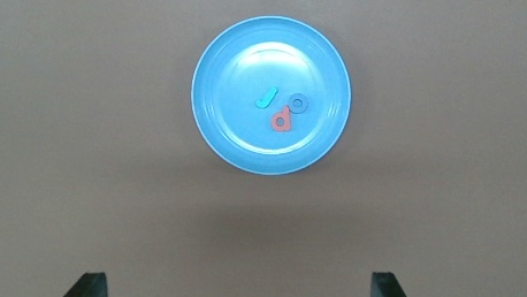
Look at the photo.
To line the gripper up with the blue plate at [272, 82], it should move 1 cm to the right and 7 cm up.
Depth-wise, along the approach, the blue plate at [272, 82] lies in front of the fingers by 41 cm.
